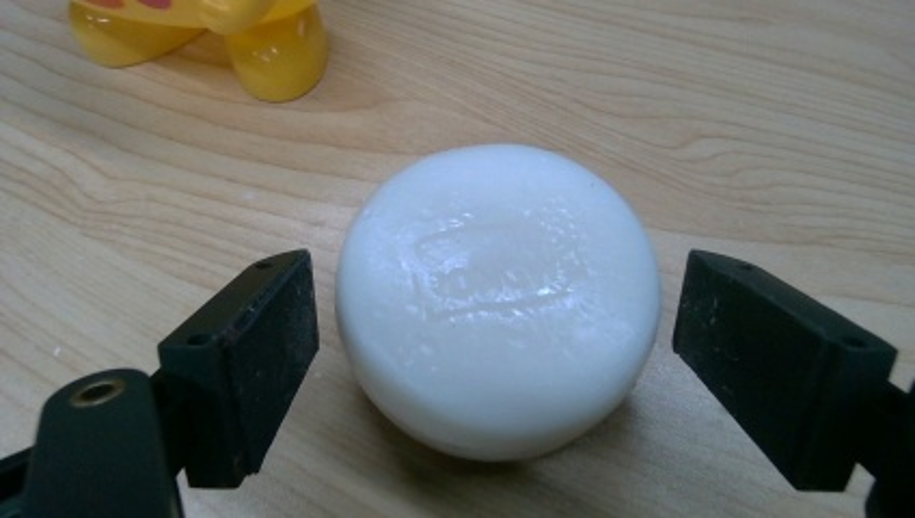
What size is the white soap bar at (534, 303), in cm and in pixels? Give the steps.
Actual span ≈ 6.1 cm
Edges: (337, 303), (659, 303)
Apparent span = 659 − 337 = 322 px
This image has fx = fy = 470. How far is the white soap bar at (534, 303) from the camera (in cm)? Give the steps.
Distance = focal length × actual span / apparent span = 470 × 6.1 / 322 = 8.9 cm
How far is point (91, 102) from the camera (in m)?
0.156
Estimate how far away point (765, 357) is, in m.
0.072
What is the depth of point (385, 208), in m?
0.096
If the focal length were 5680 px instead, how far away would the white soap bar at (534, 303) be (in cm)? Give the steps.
Distance = focal length × actual span / apparent span = 5680 × 6.1 / 322 = 107.6 cm
